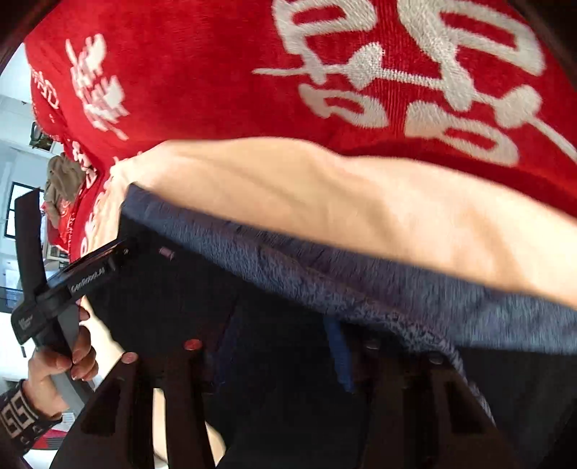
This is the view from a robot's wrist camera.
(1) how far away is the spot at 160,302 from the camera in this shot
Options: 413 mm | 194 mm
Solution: 194 mm
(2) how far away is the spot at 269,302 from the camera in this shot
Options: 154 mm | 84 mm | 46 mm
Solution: 154 mm
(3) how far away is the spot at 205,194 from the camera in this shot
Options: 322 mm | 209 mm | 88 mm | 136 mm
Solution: 209 mm
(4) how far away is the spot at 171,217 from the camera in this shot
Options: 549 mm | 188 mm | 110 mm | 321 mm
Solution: 188 mm
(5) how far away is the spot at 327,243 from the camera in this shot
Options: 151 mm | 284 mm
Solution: 151 mm
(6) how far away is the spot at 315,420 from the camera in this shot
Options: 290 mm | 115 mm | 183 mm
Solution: 115 mm
